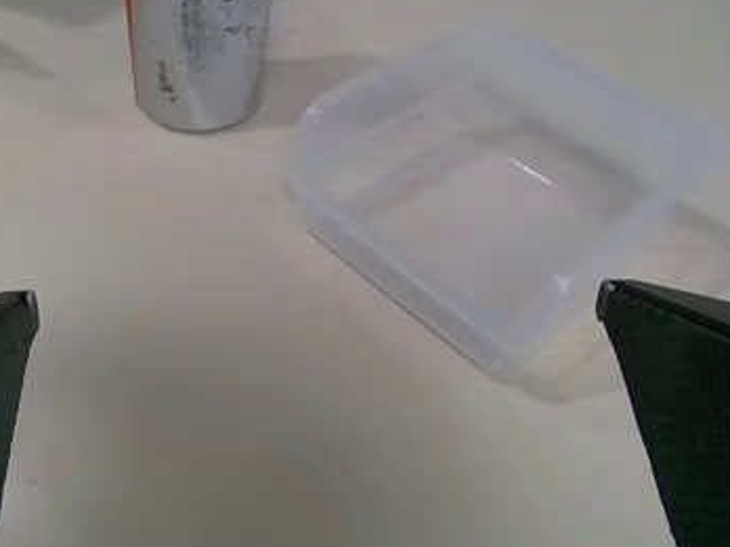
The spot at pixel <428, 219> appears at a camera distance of 30 centimetres.
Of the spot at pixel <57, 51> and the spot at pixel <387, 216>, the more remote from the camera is the spot at pixel <57, 51>.
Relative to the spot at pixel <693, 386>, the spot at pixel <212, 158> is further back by 22 centimetres.
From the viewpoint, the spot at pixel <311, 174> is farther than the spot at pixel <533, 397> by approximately 5 centimetres.
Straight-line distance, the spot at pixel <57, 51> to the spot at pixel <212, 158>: 10 centimetres.
